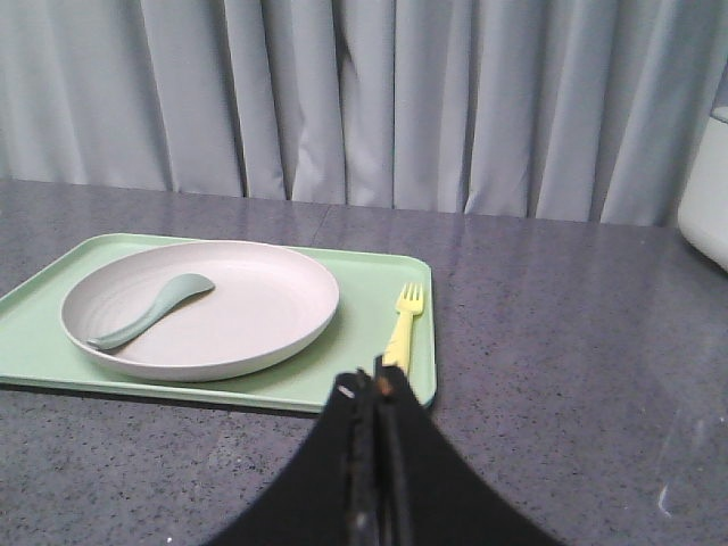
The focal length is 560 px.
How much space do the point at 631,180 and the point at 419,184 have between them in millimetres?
285

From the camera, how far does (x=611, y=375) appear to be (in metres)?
0.447

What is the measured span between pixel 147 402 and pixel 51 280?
9.13 inches

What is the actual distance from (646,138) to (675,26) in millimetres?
135

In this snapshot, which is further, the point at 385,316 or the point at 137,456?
the point at 385,316

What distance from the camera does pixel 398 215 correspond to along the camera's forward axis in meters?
0.787

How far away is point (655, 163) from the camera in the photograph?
0.748 m

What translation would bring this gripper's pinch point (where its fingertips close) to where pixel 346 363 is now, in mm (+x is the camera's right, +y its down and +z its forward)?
(-14, 50, 326)

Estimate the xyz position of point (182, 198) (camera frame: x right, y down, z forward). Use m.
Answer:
(-0.257, -0.089, 0.814)

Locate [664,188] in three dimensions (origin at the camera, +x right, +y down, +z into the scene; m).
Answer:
(0.411, -0.097, 0.762)

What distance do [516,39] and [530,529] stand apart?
0.734 metres

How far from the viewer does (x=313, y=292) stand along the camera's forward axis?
20.43 inches

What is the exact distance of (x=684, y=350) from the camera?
0.487m

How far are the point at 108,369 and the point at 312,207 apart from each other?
429mm

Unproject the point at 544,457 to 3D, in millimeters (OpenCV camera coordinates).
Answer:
(117, 126, 360)

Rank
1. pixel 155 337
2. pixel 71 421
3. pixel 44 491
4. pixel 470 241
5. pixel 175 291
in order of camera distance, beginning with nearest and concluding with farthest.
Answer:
pixel 44 491
pixel 71 421
pixel 155 337
pixel 175 291
pixel 470 241

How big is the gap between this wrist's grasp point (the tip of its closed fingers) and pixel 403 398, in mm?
21

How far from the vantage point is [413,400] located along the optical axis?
3.82 inches

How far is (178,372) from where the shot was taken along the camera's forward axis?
37.9 centimetres

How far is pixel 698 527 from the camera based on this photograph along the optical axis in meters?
0.315

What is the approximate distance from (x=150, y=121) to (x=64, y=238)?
23.4 centimetres

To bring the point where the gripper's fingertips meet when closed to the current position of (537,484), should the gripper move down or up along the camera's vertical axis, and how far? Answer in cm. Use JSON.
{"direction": "down", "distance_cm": 10.3}

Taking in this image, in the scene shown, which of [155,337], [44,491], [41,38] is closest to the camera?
[44,491]

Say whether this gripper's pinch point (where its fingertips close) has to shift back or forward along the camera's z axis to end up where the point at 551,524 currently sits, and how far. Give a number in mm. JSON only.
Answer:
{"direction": "forward", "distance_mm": 196}

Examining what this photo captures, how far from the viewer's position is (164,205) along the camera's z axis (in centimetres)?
77.9

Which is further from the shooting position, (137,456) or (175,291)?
(175,291)

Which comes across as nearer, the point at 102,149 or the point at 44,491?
the point at 44,491
